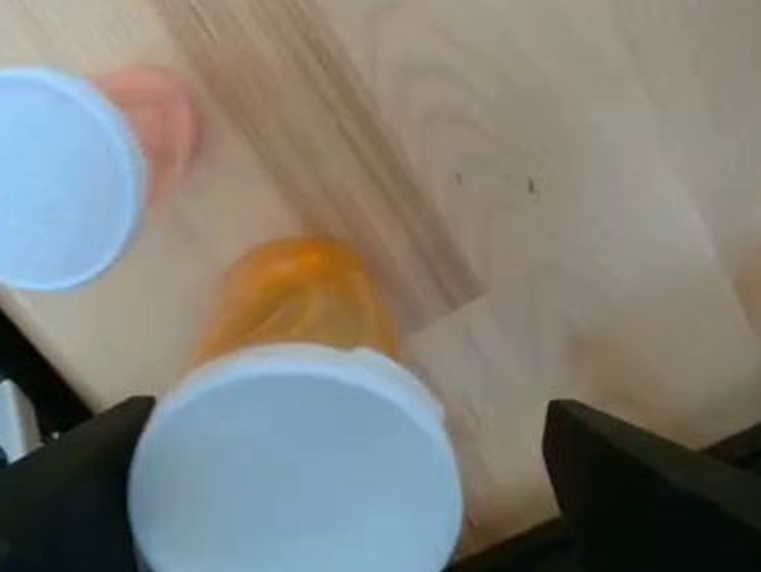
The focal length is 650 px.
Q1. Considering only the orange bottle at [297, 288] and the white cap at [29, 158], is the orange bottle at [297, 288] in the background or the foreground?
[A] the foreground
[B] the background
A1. [B]

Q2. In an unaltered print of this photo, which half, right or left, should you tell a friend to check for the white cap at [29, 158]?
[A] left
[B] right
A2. [A]

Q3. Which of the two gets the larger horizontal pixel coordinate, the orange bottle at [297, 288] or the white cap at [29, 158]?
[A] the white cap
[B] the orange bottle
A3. [B]

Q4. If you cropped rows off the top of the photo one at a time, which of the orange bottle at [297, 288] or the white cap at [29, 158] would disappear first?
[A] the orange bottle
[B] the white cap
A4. [B]

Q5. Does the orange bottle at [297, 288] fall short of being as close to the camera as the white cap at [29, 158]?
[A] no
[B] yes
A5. [B]

